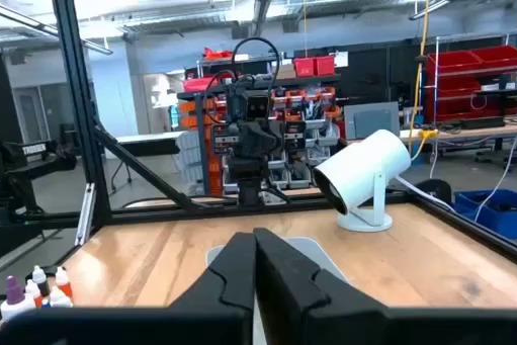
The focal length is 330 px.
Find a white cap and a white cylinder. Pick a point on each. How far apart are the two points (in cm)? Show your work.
White cap: pixel (38, 273), depth ≈ 49.8 cm
White cylinder: pixel (344, 173), depth ≈ 59.2 cm
Difference across the image ≈ 52.6 cm
Depth difference = 59.2 - 49.8 = 9.4 cm
Distance = sqrt(difference across the image^2 + depth difference^2) = sqrt(52.6^2 + 9.4^2) = 53.4 cm
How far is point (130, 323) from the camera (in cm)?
3.5
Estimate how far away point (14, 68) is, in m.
4.49
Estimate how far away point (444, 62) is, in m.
3.45
